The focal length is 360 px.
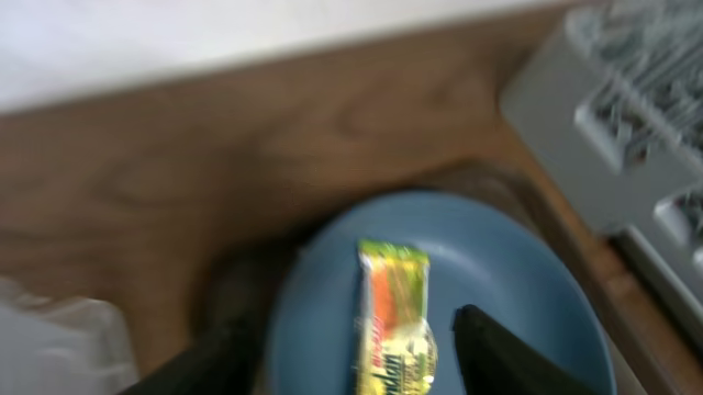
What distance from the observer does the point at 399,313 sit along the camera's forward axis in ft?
0.815

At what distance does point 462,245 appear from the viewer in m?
0.268

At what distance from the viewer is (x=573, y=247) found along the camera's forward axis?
1.022 ft

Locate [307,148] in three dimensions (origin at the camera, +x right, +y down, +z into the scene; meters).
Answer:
(-0.042, -0.045, 0.322)

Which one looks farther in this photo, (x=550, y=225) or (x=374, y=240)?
(x=550, y=225)

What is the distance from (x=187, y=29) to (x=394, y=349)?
12.03 inches

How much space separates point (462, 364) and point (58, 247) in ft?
0.953

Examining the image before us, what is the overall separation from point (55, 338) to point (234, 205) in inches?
5.47

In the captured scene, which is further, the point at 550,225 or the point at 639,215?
the point at 550,225

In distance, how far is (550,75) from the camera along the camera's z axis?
31.3 centimetres

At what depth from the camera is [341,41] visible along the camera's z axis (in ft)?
1.265

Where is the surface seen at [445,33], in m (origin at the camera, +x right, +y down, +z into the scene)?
(0.109, -0.197, 0.423)

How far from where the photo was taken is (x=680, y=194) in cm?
25.4

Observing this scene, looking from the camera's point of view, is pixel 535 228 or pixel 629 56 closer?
pixel 535 228

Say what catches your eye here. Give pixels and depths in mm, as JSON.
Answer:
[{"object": "yellow-green-orange wrapper", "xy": [391, 318], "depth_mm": 246}, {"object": "plate", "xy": [505, 273], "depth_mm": 264}]

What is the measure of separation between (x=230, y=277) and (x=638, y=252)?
0.328m

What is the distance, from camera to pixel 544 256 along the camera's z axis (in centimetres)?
24.6

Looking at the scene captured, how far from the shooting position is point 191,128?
313 mm
